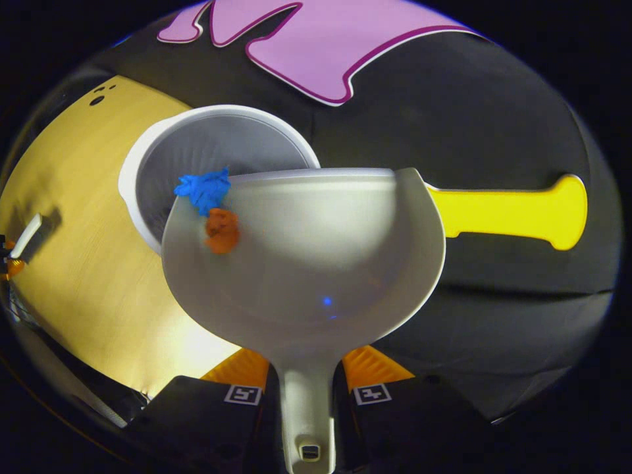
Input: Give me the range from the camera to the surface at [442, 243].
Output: 5.0 inches
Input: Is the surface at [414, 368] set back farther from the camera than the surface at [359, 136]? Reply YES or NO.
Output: YES
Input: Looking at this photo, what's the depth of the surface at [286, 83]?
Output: 7.7 inches
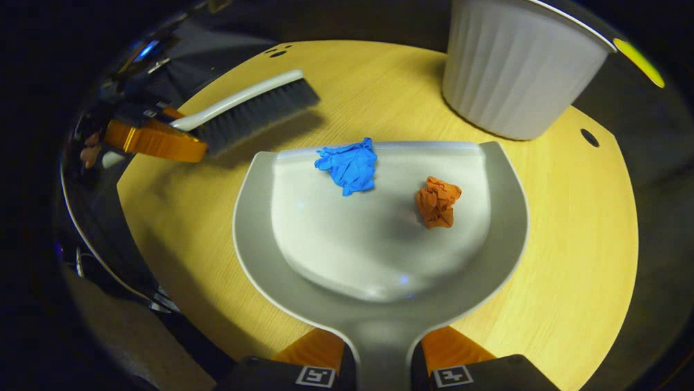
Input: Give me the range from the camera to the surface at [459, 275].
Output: 4.9 inches
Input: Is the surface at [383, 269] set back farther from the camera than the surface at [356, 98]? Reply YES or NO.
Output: NO
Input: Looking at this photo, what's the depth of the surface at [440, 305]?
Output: 4.1 inches
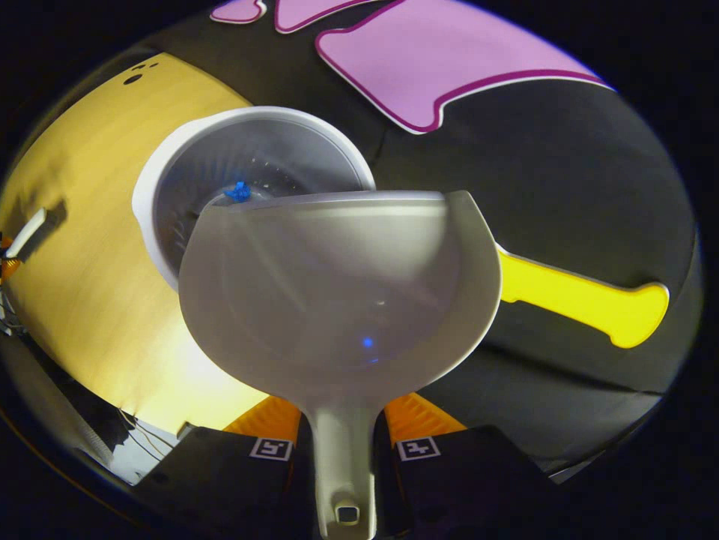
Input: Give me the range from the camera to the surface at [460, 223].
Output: 6.5 inches
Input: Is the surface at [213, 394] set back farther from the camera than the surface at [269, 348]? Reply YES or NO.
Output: YES
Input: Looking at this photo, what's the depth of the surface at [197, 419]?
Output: 12.4 inches
